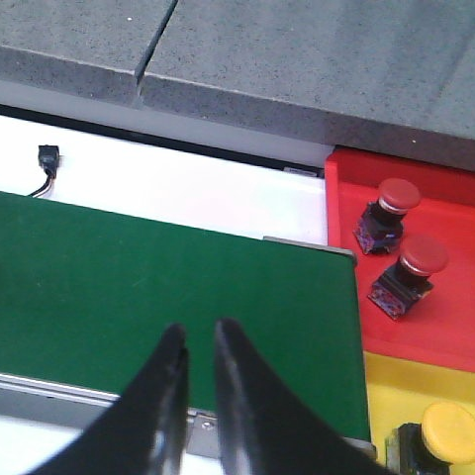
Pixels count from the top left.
Would a 30 centimetres advance of the gripper leave its fingertips short of the spot where they're even with the yellow button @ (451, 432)? Reply YES or NO.
Answer: NO
On screen, relative to the red tray @ (462, 327), is the yellow button up or down?
Answer: down
Using the red tray @ (462, 327) as the baseline, is the yellow button farther from the camera or closer to it?
Answer: closer
